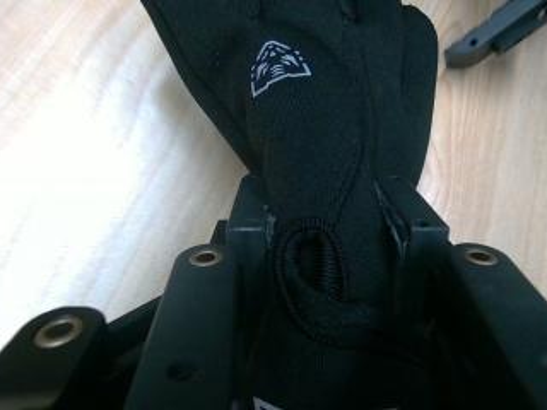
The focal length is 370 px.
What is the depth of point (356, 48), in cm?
11.2
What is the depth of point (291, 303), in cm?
8.2
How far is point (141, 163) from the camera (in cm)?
14.1
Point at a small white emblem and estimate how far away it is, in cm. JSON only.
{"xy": [279, 70], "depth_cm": 10.0}
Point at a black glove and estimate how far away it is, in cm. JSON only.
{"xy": [334, 111], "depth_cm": 9.7}
